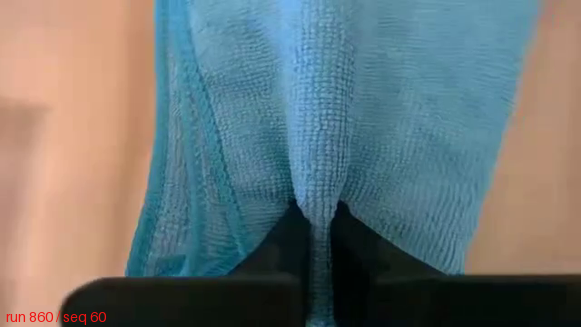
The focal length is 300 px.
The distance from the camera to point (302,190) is 9.3 centimeters.
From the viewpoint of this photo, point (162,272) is 10.3 centimeters away.
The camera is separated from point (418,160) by 11.0 centimeters.
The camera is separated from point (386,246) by 6.9 centimeters.
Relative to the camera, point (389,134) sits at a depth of 10.9 centimeters.
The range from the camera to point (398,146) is 10.9 centimeters.
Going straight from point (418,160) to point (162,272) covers 10.1 centimeters.
